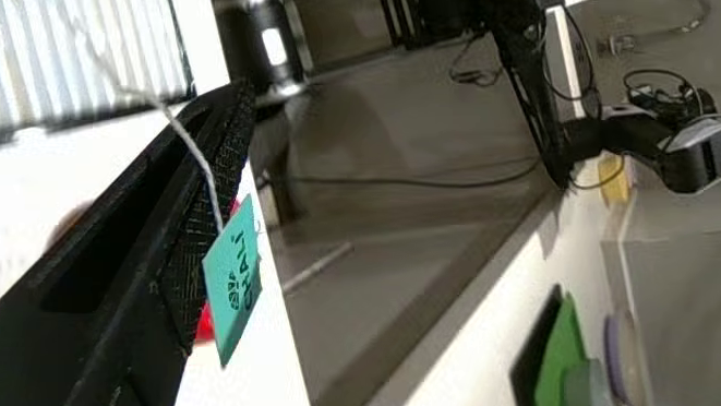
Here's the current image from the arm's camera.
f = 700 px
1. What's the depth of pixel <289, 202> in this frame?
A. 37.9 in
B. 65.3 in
B
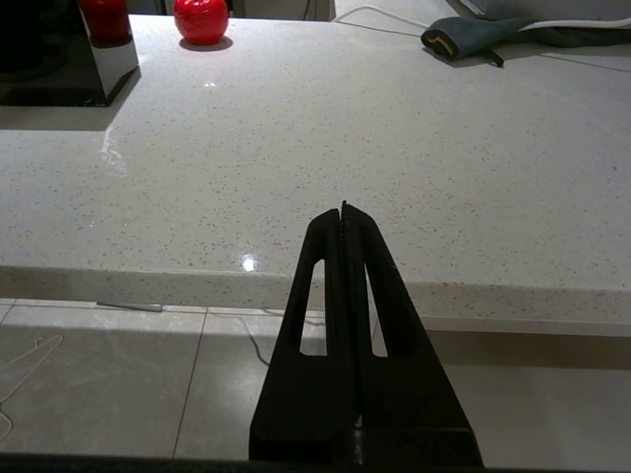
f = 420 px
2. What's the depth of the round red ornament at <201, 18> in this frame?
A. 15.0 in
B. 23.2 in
B
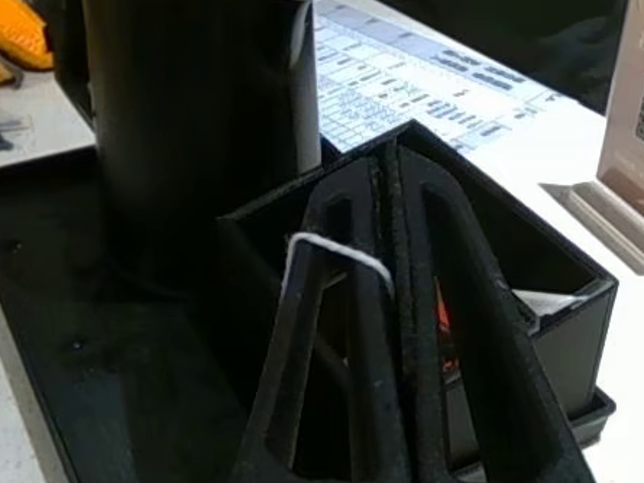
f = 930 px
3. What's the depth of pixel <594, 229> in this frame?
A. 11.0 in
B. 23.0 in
B
